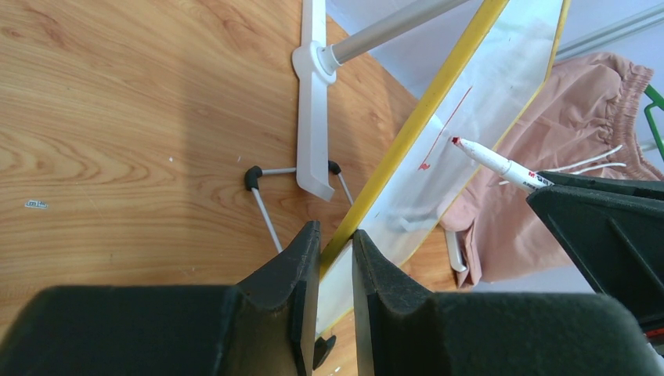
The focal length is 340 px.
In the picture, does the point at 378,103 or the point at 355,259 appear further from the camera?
the point at 378,103

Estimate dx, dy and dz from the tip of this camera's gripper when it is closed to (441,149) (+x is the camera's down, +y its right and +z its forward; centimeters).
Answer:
(-3.9, 5.2, 1.8)

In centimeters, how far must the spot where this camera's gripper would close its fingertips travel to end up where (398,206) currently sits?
4.1

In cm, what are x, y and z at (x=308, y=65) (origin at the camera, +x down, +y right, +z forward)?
(-14.6, -3.5, 39.1)

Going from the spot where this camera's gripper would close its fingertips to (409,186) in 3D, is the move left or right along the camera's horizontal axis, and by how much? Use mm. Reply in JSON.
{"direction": "right", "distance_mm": 35}

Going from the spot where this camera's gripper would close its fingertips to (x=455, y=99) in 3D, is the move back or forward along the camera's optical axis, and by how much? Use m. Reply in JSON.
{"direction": "back", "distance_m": 0.020}

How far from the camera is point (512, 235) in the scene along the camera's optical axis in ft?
2.326

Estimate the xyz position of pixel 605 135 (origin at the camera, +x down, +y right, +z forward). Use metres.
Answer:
(-0.096, 0.459, 0.572)

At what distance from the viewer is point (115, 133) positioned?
0.207 metres

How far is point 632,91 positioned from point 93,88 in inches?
27.76

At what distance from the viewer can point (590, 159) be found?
1.942 feet

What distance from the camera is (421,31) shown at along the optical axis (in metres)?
0.663

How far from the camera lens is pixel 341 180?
0.424 metres

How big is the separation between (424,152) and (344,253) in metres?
0.054

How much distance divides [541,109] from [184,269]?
0.613 meters

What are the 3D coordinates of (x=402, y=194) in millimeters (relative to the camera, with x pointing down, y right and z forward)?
(1, 31, 162)

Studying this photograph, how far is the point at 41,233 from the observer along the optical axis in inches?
6.46

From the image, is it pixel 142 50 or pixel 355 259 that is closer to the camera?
pixel 355 259

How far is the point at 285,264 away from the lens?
96 mm

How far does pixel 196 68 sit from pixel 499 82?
0.748ft

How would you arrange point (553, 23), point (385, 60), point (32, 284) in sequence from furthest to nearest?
1. point (385, 60)
2. point (553, 23)
3. point (32, 284)

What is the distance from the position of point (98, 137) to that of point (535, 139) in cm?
66.6

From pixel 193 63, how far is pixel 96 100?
0.300ft

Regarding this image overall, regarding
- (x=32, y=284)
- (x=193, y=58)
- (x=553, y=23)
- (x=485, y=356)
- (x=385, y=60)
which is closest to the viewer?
(x=485, y=356)

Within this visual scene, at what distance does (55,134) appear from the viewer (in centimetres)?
18.0

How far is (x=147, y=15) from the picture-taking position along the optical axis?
0.816 ft

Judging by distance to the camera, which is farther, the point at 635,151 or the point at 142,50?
the point at 635,151
